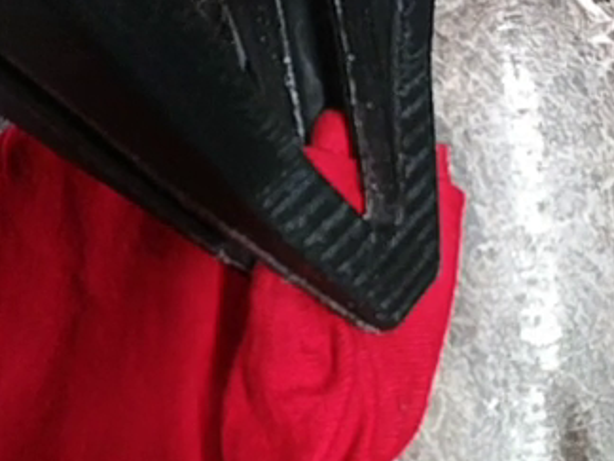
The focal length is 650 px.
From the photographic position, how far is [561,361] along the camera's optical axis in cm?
10.9

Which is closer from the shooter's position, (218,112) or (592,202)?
(218,112)

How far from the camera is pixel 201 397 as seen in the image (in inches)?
4.08

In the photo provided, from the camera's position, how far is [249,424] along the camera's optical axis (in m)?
0.084

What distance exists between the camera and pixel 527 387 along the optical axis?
108 millimetres

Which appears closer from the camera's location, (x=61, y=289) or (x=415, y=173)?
(x=415, y=173)

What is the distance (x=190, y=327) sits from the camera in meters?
0.106

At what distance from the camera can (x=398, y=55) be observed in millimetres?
79

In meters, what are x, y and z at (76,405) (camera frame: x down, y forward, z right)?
(0.031, 0.105, -0.039)

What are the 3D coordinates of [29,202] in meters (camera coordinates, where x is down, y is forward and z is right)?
(-0.005, 0.111, -0.050)

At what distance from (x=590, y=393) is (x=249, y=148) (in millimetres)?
80

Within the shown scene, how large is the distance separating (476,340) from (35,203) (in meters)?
0.082

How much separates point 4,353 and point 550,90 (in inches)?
4.42

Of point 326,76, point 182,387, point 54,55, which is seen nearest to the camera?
point 54,55

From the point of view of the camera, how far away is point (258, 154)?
6.6cm

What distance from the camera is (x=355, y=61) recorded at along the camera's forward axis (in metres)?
0.080

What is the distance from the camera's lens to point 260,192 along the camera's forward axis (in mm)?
68

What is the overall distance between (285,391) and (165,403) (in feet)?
0.106

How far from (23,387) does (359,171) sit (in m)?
0.069

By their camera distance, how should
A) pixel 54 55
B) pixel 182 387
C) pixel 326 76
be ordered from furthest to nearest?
pixel 182 387
pixel 326 76
pixel 54 55

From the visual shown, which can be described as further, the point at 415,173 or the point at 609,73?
the point at 609,73

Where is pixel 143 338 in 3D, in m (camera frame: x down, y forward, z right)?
(0.018, 0.107, -0.027)
